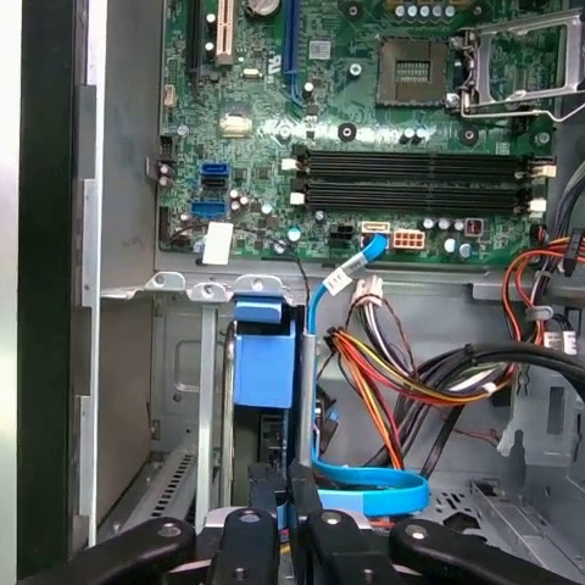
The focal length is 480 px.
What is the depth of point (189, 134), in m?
0.311
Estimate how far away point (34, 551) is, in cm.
16.9
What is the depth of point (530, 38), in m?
0.289
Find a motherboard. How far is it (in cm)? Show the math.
Pixel: (316, 133)
Endpoints: (161, 124), (552, 134)
Apparent size = √((552 - 161)² + (134 - 124)²) = 391 px
Real size ≈ 24.4 cm
Depth = focal length × real size / apparent size = 480 × 24.4 / 391 = 30.0 cm
